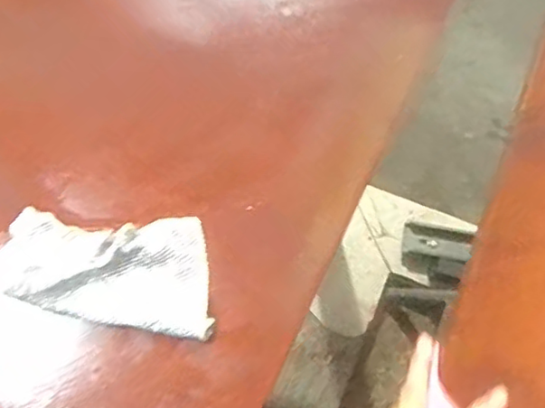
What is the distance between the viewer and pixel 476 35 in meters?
1.390

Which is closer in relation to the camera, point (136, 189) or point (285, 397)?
point (136, 189)

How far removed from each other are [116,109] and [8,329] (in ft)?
0.718

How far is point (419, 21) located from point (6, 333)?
462 mm

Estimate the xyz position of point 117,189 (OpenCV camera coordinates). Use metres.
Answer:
(-0.139, -0.013, 0.550)

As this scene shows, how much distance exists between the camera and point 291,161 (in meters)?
0.564

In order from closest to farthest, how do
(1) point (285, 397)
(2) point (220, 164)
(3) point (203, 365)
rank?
(3) point (203, 365)
(2) point (220, 164)
(1) point (285, 397)

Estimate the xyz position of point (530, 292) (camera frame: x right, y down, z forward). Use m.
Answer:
(0.198, 0.068, 0.484)

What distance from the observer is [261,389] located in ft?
1.647

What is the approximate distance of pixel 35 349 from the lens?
0.505 meters

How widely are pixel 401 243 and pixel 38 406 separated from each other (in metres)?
0.843

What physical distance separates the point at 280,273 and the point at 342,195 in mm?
89

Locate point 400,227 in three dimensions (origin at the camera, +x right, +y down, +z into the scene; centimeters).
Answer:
(25.0, 4.5, 121.7)

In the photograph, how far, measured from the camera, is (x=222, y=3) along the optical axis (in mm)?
618

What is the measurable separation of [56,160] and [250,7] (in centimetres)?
24.1

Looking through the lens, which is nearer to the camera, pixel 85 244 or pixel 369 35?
pixel 85 244

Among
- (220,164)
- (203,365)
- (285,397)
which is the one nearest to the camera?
(203,365)

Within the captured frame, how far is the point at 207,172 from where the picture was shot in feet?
1.845

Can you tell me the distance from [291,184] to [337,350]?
0.674m

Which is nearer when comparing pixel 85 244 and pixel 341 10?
pixel 85 244

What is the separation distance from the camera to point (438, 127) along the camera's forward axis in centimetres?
132.1

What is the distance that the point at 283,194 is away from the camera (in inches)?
21.81

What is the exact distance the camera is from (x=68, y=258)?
1.621 ft
